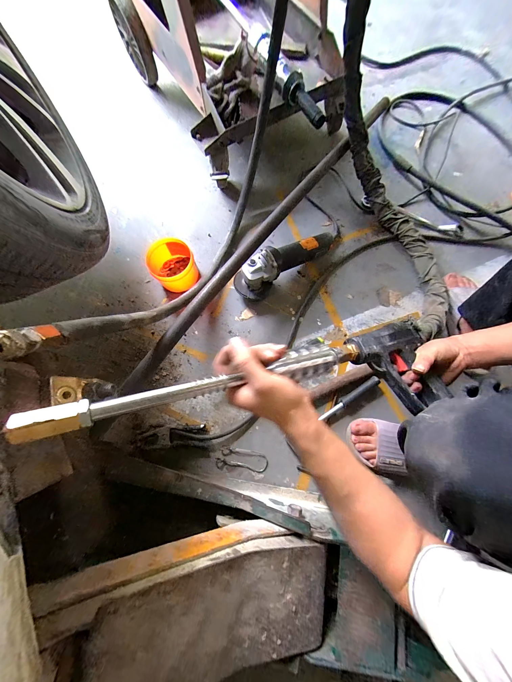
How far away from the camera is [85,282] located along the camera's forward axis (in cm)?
59.6

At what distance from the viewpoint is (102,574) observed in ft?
0.86

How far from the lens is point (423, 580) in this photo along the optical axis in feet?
0.72

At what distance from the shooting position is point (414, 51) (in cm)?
60.4

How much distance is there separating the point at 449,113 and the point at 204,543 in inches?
44.99

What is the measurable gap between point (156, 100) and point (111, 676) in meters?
1.17

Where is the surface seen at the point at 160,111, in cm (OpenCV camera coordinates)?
(-29.3, -70.8, 71.2)

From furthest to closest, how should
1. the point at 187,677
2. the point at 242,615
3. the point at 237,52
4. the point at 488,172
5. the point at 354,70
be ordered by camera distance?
1. the point at 488,172
2. the point at 237,52
3. the point at 354,70
4. the point at 242,615
5. the point at 187,677

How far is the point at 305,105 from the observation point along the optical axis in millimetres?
515

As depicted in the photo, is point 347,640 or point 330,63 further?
point 330,63

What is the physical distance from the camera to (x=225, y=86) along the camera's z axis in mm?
520

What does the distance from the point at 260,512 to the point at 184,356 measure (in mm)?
362

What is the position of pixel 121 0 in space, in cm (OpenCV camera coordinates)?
(-30.4, -77.1, 52.3)

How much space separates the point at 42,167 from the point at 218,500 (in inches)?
23.82

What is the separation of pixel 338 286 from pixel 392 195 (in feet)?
1.24

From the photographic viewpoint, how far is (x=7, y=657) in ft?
0.44

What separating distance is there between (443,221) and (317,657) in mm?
923

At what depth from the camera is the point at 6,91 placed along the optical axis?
324 millimetres

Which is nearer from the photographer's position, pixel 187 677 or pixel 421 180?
pixel 187 677

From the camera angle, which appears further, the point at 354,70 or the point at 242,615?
the point at 354,70

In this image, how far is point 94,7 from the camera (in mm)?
577

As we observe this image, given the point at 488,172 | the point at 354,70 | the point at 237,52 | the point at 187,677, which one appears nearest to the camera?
the point at 187,677

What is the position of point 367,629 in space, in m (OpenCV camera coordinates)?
(0.159, 0.412, 0.330)
